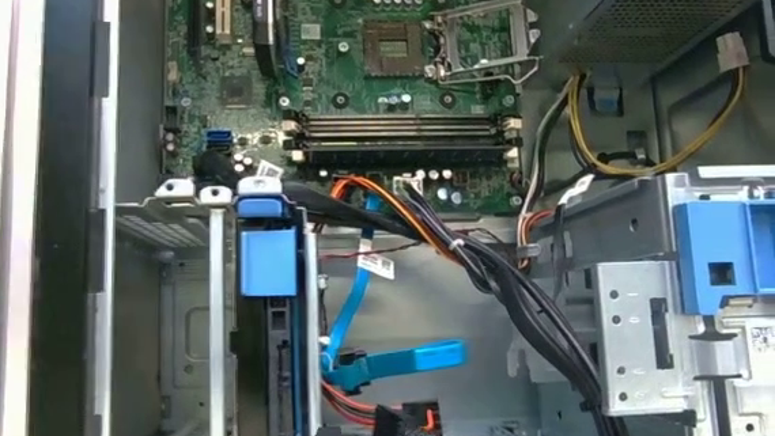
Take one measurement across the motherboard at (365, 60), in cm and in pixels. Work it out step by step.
Actual span ≈ 24.3 cm
Endpoints: (167, 54), (523, 66)
Span in the image = √((523 − 167)² + (66 − 54)²) = 356 px
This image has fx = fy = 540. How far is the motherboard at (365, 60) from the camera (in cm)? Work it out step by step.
Distance from the camera = focal length × actual span / span in the image = 540 × 24.3 / 356 = 36.9 cm
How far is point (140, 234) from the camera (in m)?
0.289
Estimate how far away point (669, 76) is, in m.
0.375
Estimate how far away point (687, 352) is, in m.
0.215
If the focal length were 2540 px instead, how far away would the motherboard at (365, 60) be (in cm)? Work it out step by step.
Distance from the camera = focal length × actual span / span in the image = 2540 × 24.3 / 356 = 173.4 cm
